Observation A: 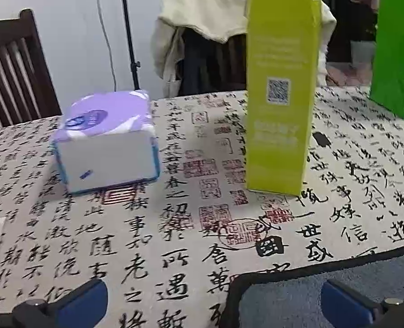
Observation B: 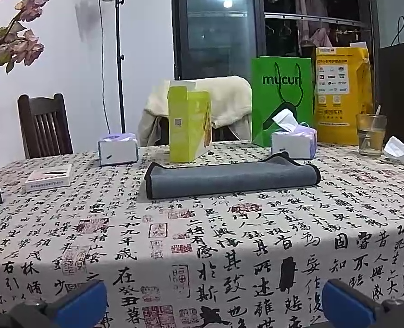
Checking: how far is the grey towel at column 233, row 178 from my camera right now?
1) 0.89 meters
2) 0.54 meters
2)
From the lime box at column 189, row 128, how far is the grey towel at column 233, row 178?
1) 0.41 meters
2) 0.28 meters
2)
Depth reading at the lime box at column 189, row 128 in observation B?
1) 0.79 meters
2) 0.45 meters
1)
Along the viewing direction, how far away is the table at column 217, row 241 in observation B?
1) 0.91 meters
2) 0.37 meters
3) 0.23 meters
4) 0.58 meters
2)
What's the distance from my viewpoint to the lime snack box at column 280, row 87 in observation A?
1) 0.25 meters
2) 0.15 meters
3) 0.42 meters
1)
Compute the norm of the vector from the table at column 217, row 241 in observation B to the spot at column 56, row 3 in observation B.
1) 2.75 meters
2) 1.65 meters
2)
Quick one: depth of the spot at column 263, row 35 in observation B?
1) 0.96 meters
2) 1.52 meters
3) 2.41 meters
3)
